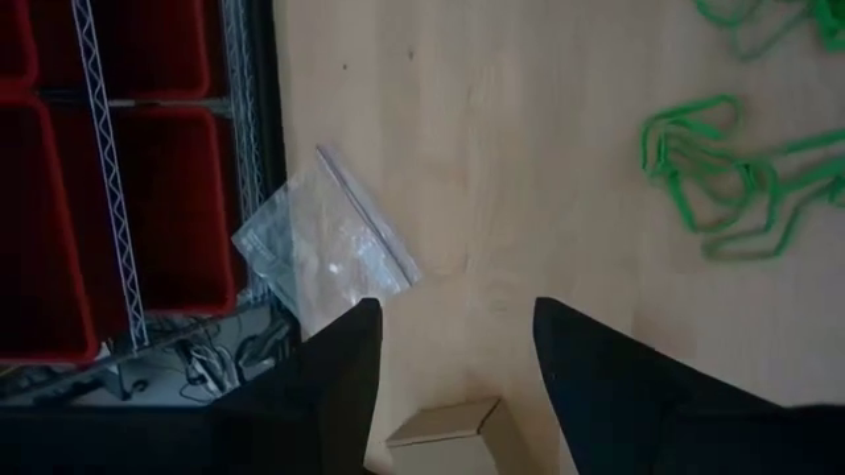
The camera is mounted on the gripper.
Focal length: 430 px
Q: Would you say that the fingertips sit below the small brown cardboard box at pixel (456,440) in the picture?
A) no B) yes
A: A
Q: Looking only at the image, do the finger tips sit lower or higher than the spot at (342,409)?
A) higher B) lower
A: A
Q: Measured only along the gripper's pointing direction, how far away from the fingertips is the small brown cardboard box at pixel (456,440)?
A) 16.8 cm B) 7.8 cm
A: A
